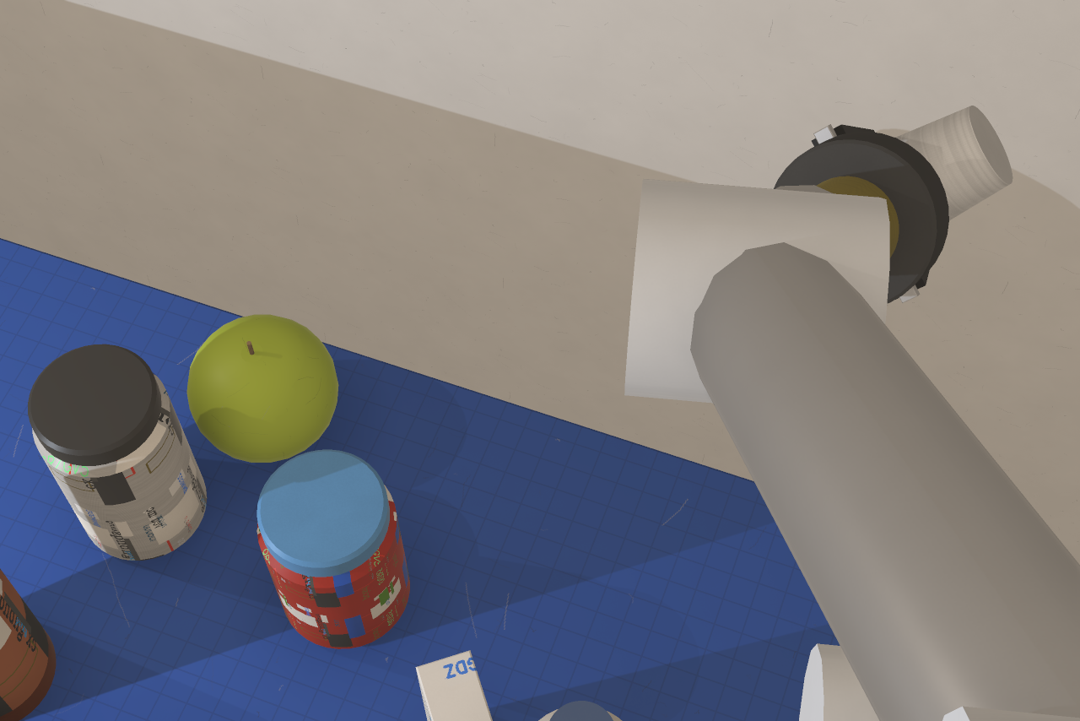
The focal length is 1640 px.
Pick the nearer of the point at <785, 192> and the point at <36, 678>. point at <785, 192>
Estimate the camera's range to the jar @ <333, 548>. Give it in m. 0.787
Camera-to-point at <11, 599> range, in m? 0.803
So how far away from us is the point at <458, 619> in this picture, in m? 0.882
